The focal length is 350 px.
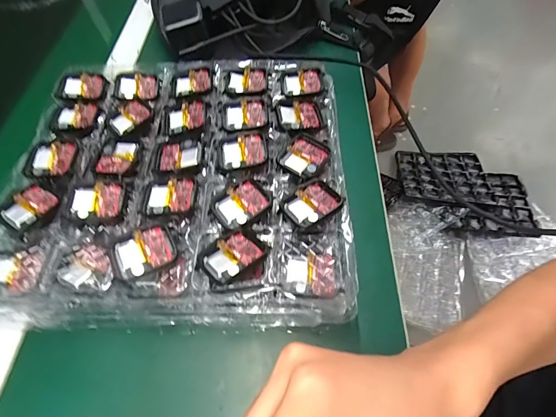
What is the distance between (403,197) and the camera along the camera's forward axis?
1114 mm

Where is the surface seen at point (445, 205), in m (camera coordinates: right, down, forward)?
(0.526, -0.011, 1.089)

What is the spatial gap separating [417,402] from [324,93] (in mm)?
279

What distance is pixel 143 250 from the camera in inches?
9.62

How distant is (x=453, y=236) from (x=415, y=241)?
124 millimetres

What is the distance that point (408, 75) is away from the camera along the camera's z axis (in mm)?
1161

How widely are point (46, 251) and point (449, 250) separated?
102.0 centimetres

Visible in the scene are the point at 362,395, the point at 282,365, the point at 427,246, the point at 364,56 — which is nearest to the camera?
the point at 362,395

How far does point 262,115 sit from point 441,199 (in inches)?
37.10

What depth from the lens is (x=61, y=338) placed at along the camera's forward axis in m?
0.267

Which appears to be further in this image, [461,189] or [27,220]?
[461,189]

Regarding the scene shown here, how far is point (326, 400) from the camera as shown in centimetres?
16.9

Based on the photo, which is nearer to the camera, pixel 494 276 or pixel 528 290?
pixel 528 290

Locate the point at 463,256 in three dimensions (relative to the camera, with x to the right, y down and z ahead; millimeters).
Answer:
(541, 140, 1010)

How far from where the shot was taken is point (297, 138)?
12.27 inches

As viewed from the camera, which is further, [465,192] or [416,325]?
[465,192]

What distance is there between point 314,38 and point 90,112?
302mm

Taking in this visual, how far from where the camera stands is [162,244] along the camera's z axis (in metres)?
0.248

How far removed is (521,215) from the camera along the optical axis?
103.8 centimetres

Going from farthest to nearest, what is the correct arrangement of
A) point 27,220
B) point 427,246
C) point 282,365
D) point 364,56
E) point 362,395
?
point 427,246, point 364,56, point 27,220, point 282,365, point 362,395

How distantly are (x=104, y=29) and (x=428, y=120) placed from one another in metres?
1.317

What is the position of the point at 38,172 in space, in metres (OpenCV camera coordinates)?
(-0.203, -0.031, 0.295)

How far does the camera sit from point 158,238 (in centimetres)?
25.0
